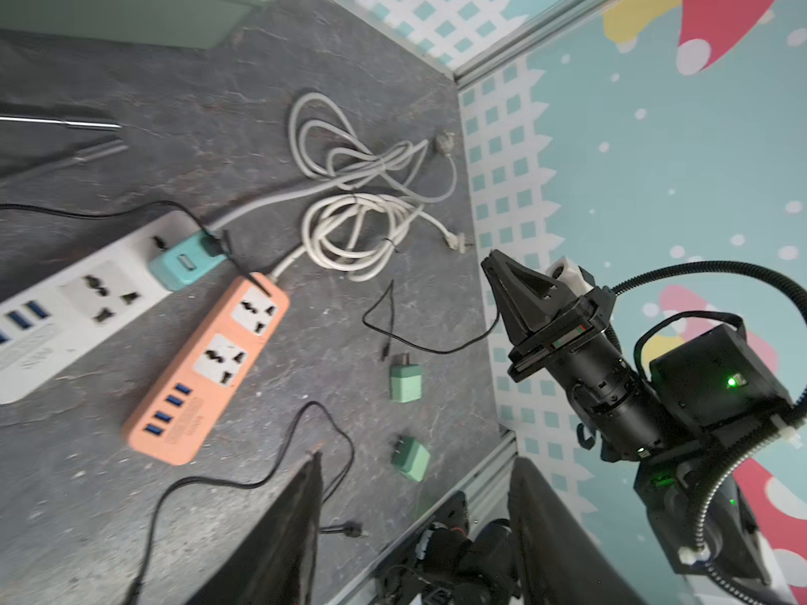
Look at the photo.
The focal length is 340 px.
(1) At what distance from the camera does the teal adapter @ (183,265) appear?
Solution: 24.0 centimetres
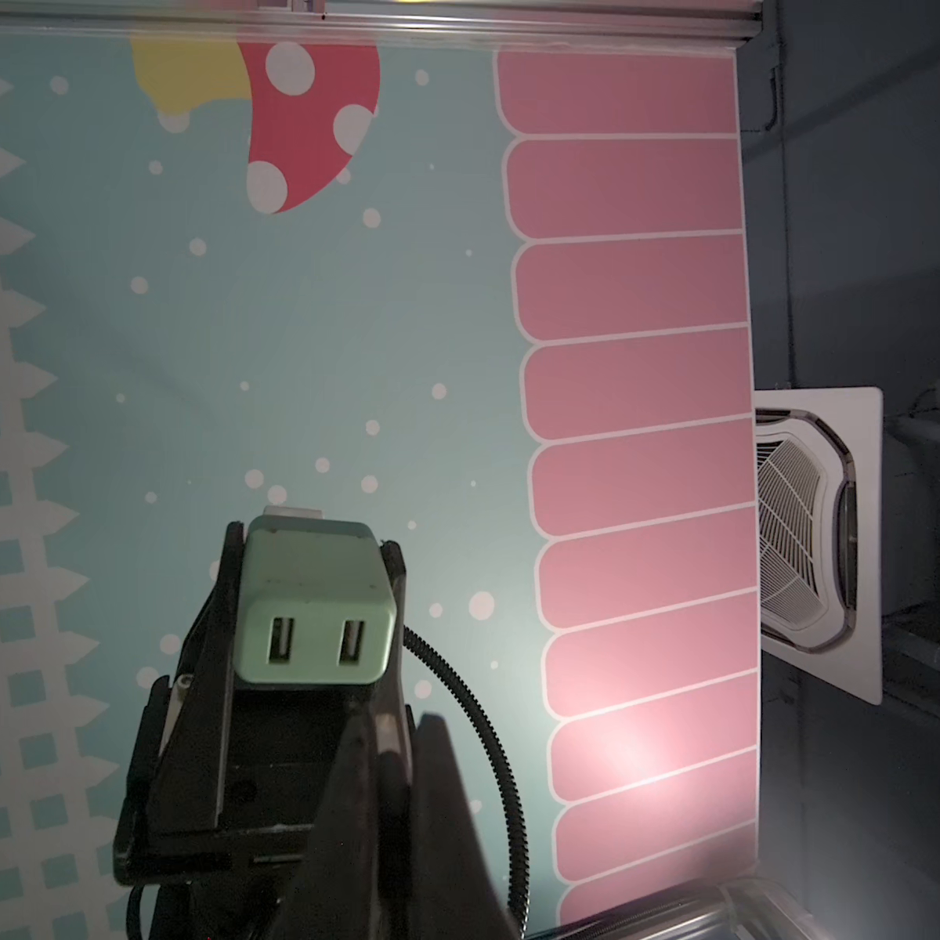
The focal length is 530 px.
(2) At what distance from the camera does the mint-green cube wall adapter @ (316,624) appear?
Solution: 14.8 centimetres
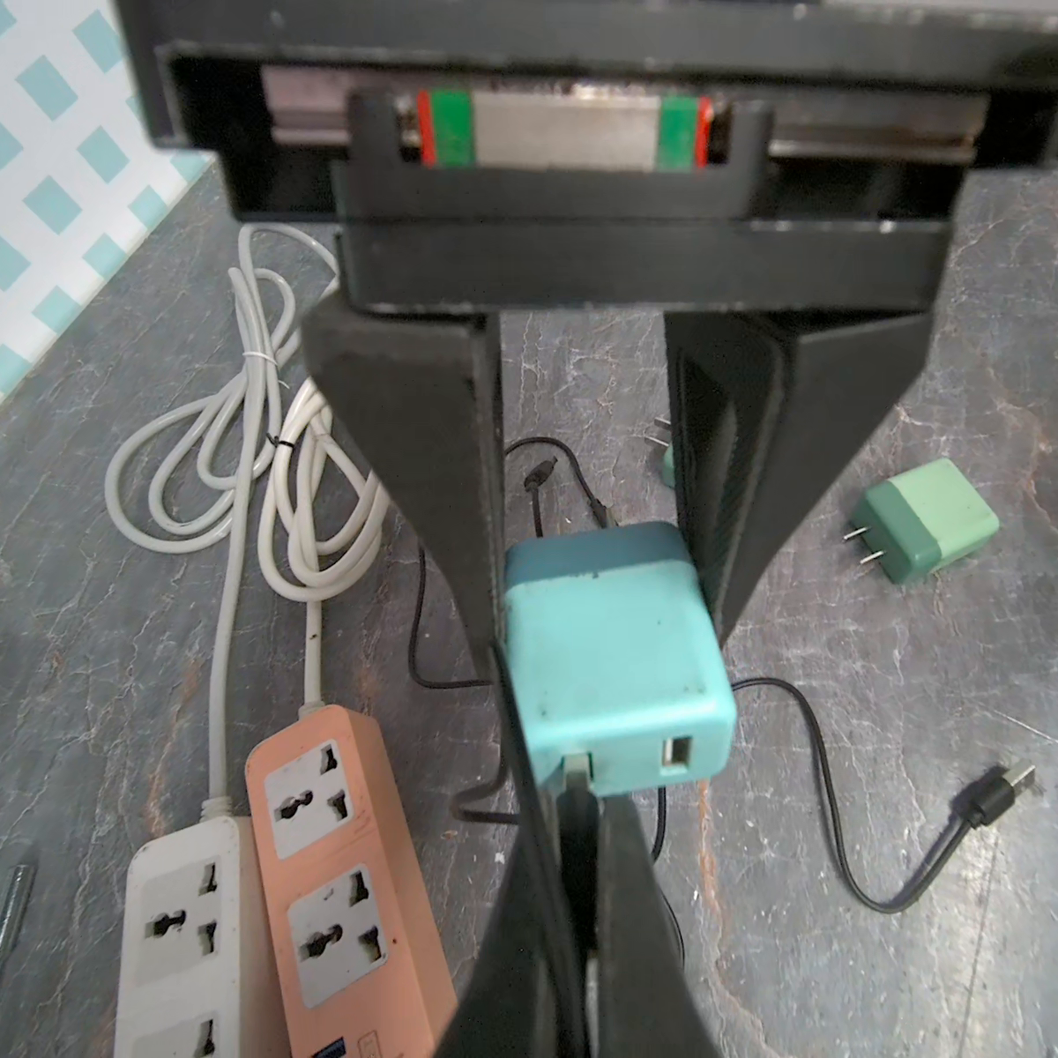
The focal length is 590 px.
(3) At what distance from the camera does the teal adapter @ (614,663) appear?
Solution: 10.7 centimetres
